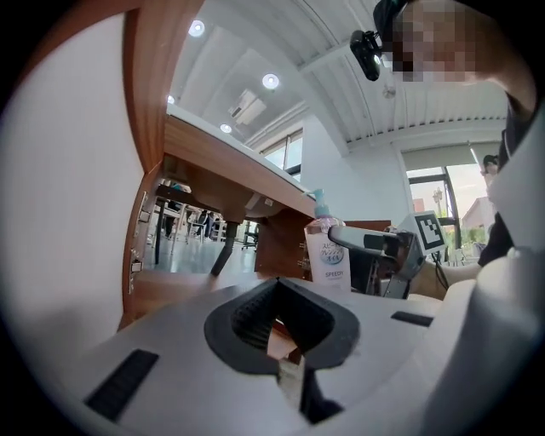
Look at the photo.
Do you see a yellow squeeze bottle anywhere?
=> No.
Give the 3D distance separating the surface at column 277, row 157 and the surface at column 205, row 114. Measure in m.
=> ~4.17 metres.
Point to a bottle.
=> column 328, row 255
